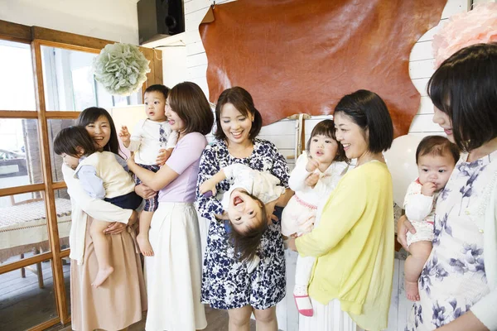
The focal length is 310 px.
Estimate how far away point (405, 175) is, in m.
1.45
